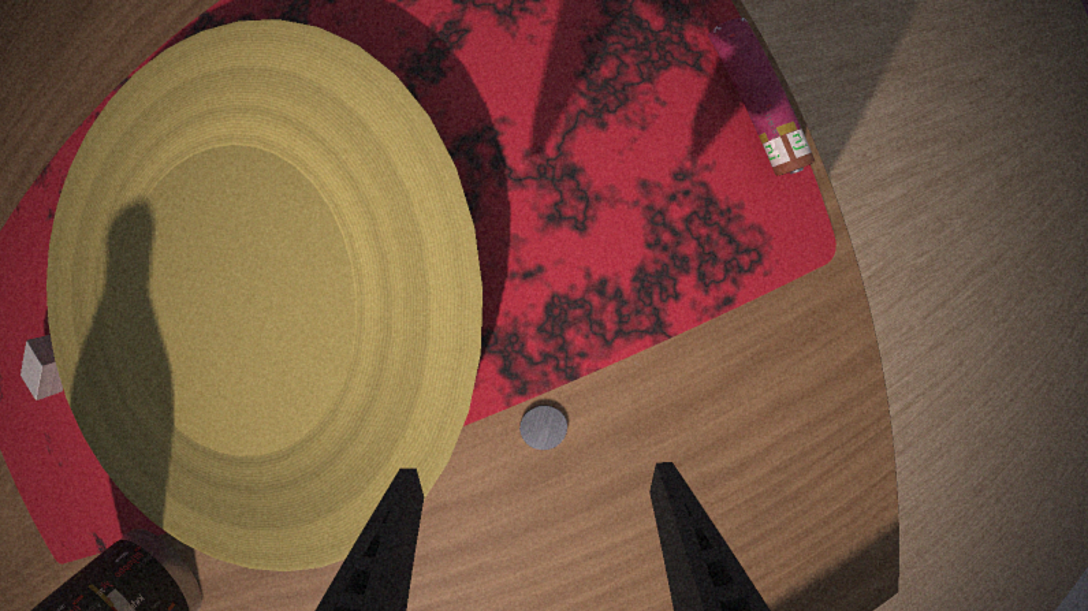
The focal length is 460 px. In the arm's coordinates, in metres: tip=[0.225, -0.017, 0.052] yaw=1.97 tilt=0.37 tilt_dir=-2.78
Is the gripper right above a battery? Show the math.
Battery: pixel (762, 96)
Spot straight below the gripper: (531, 392)
Error right in the picture ≈ 0.091 m
Error up in the picture ≈ 0.116 m
Picture right, in the arm's axes = (cos(yaw), sin(yaw)) = (cos(1.97), sin(1.97)) = (-0.389, 0.921)
Picture up, in the arm's axes = (-sin(yaw), cos(yaw)) = (-0.921, -0.389)
Move = error right × picture right + error up × picture up = 0.091 × (-0.389, 0.921) + 0.116 × (-0.921, -0.389) = (-0.142, 0.039) m
New position = tip + move = (0.225, -0.017) + (-0.142, 0.039) = (0.083, 0.022) m
Length of the move = √((-0.142)² + 0.039²) = 0.147 m
Lined up (within 0.02 m)? 0.147 ≥ 0.02, so no
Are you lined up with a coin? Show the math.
Coin: pixel (543, 427)
Spot straight below the gripper: (531, 392)
Error right in the picture ≈ 0.005 m
Error up in the picture ≈ -0.014 m
Picture right, in the arm's axes = (cos(yaw), sin(yaw)) = (cos(1.97), sin(1.97)) = (-0.389, 0.921)
Picture up, in the arm's axes = (-sin(yaw), cos(yaw)) = (-0.921, -0.389)
Move = error right × picture right + error up × picture up = 0.005 × (-0.389, 0.921) + (-0.014) × (-0.921, -0.389) = (0.011, 0.010) m
New position = tip + move = (0.225, -0.017) + (0.011, 0.010) = (0.236, -0.007) m
Length of the move = √(0.011² + 0.010²) = 0.015 m
Lined up (within 0.02 m)? 0.015 < 0.02, so yes
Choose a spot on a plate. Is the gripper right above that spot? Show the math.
Plate: pixel (265, 293)
Spot straight below the gripper: (531, 392)
Error right in the picture ≈ -0.107 m
Error up in the picture ≈ 0.043 m
Picture right, in the arm's axes = (cos(yaw), sin(yaw)) = (cos(1.97), sin(1.97)) = (-0.389, 0.921)
Picture up, in the arm's axes = (-sin(yaw), cos(yaw)) = (-0.921, -0.389)
Move = error right × picture right + error up × picture up = -0.107 × (-0.389, 0.921) + 0.043 × (-0.921, -0.389) = (0.002, -0.115) m
New position = tip + move = (0.225, -0.017) + (0.002, -0.115) = (0.227, -0.132) m
Length of the move = √(0.002² + (-0.115)²) = 0.115 m
Lined up (within 0.02 m)? 0.115 ≥ 0.02, so no
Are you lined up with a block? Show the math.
Block: pixel (40, 368)
Spot straight below the gripper: (531, 392)
Error right in the picture ≈ -0.271 m
Error up in the picture ≈ 0.013 m
Picture right, in the arm's axes = (cos(yaw), sin(yaw)) = (cos(1.97), sin(1.97)) = (-0.389, 0.921)
Picture up, in the arm's axes = (-sin(yaw), cos(yaw)) = (-0.921, -0.389)
Move = error right × picture right + error up × picture up = -0.271 × (-0.389, 0.921) + 0.013 × (-0.921, -0.389) = (0.093, -0.255) m
New position = tip + move = (0.225, -0.017) + (0.093, -0.255) = (0.318, -0.272) m
Length of the move = √(0.093² + (-0.255)²) = 0.271 m
Lined up (within 0.02 m)? 0.271 ≥ 0.02, so no
